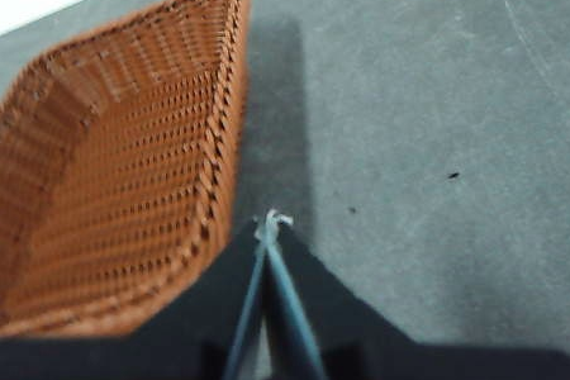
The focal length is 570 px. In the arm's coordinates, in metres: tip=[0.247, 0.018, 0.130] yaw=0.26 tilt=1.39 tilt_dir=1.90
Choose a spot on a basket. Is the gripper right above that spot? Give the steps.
Basket: pixel (99, 162)
Going straight down, the gripper lands: below the picture
Gap right in the picture ~ -0.168 m
Gap up in the picture ~ 0.226 m
Picture right, in the arm's axes = (cos(yaw), sin(yaw)) = (cos(0.26), sin(0.26)) = (0.966, 0.257)
Picture up, in the arm's axes = (-sin(yaw), cos(yaw)) = (-0.257, 0.966)
Move = gap right * picture right + gap up * picture up = -0.168 * (0.966, 0.257) + 0.226 * (-0.257, 0.966) = (-0.220, 0.175) m
Target = tip + move = (0.247, 0.018) + (-0.220, 0.175) = (0.027, 0.193) m
Distance to move = sqrt((-0.220)**2 + 0.175**2) = 0.281 m
Lined up (within 0.02 m)? 0.281 >= 0.02, so no
